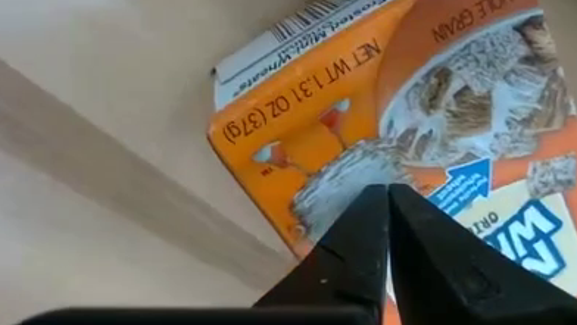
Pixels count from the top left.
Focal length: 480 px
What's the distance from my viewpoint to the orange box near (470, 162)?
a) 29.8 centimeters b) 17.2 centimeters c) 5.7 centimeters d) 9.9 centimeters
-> d
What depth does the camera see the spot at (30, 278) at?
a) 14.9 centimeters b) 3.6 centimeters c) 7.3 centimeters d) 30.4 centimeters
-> a
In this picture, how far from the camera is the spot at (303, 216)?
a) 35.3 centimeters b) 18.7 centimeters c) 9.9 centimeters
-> c
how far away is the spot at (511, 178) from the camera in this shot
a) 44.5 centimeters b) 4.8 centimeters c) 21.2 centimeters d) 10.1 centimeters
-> d
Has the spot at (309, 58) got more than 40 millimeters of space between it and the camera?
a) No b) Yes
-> b
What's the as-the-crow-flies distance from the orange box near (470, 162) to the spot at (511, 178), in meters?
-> 0.011 meters
